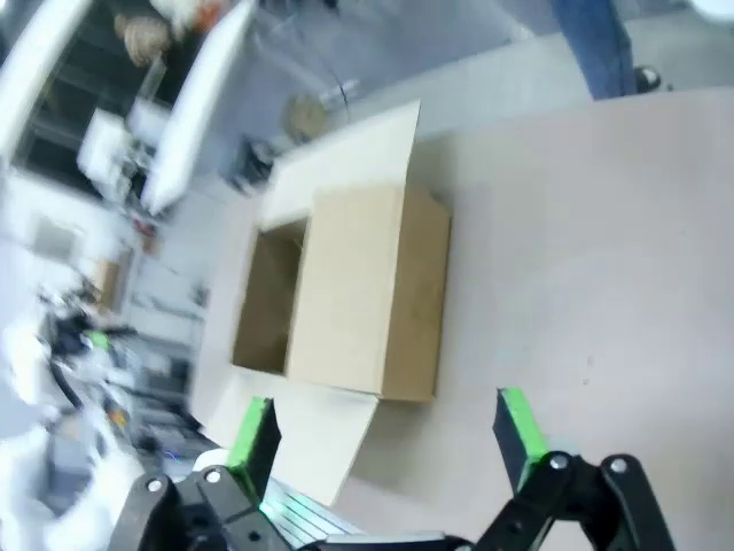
> From where the camera stands, is the spot at [619, 496] or the spot at [559, 425] closer? Tell me briefly.
That would be the spot at [619, 496].
> From where the camera stands, is the spot at [23, 206] or the spot at [645, 496] closer? Tell me briefly.
That would be the spot at [645, 496].
> From where the camera stands, is the spot at [424, 292] or the spot at [717, 183] closer? Tell me briefly.
That would be the spot at [717, 183].
> Measure how far the spot at [559, 425] and the spot at [23, 206] are from each other. Tell me briefly.
I'd say 220.9 inches.
